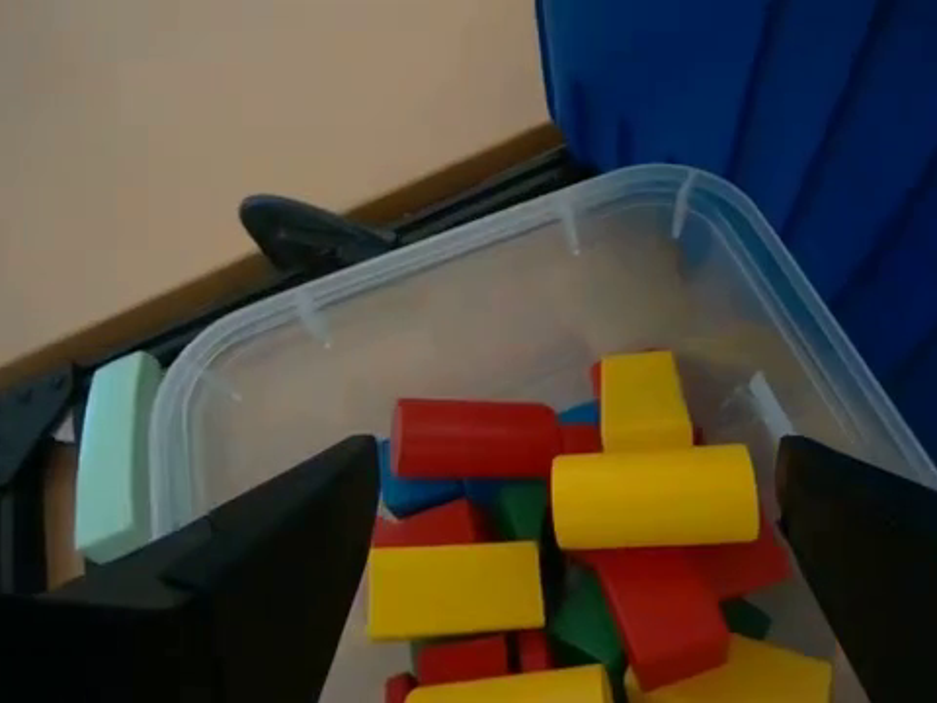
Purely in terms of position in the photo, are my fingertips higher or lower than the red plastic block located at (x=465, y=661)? The fingertips are higher in the photo.
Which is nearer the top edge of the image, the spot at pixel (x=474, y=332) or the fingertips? The spot at pixel (x=474, y=332) is nearer the top of the image than the fingertips.
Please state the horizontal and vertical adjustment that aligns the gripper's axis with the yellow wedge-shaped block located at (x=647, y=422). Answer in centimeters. It's 2.9 centimeters to the right and 3.7 centimeters down.
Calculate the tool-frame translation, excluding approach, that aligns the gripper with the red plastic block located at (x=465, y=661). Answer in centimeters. Aligning the claw with the red plastic block located at (x=465, y=661) in the gripper's frame takes 3.1 centimeters to the left and 10.8 centimeters down.
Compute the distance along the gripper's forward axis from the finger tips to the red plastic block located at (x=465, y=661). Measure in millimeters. Approximately 63 millimeters.
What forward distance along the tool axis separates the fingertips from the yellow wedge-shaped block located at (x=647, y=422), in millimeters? About 93 millimeters along the axis.
